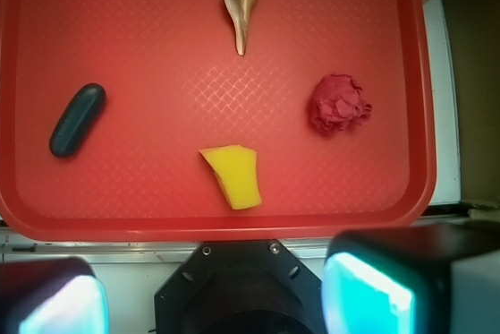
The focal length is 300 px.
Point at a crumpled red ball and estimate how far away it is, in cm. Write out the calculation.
Position in the image: (338, 103)
Edge pixels: (308, 112), (362, 92)
Size in pixels = √((362 - 308)² + (112 - 92)²) = 58 px
Real size ≈ 4.8 cm
Distance = focal length · real size / size in pixels = 300 · 4.8 / 58 = 24.8 cm
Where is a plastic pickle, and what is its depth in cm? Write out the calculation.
Position in the image: (77, 120)
Edge pixels: (55, 156), (99, 85)
Size in pixels = √((99 - 55)² + (156 - 85)²) = 84 px
Real size ≈ 7.5 cm
Distance = focal length · real size / size in pixels = 300 · 7.5 / 84 = 26.8 cm
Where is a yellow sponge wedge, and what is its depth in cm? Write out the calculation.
Position in the image: (233, 175)
Edge pixels: (226, 146), (234, 209)
Size in pixels = √((234 - 226)² + (209 - 146)²) = 64 px
Real size ≈ 5.4 cm
Distance = focal length · real size / size in pixels = 300 · 5.4 / 64 = 25.3 cm
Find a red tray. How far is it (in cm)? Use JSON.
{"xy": [3, 117], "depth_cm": 26.8}
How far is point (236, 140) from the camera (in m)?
0.28
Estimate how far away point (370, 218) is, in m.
0.28
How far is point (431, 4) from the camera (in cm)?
30.5
